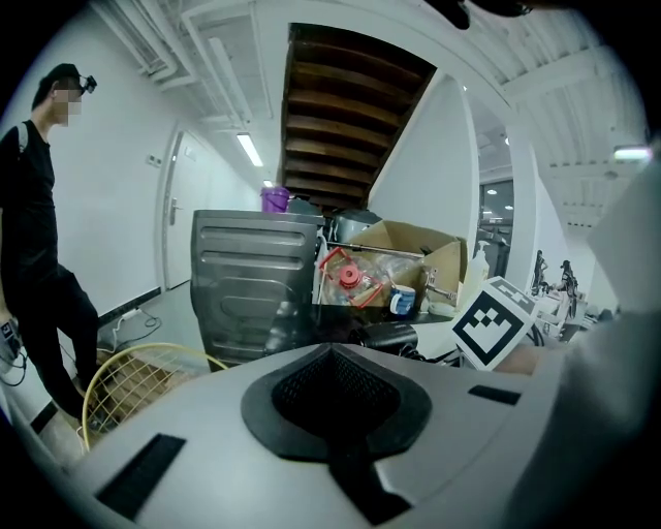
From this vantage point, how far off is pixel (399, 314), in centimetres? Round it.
47 centimetres.

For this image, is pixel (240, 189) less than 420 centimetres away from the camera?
Yes.

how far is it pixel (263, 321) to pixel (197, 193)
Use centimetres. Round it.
238 centimetres.

